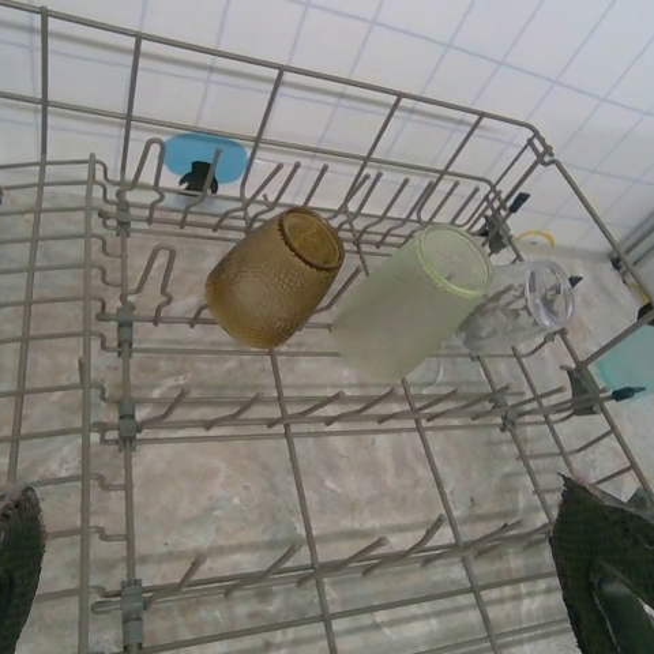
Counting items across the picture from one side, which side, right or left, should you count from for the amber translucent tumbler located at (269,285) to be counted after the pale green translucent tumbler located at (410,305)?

right

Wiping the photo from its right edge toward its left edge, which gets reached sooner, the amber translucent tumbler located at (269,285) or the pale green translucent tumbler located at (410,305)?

the pale green translucent tumbler

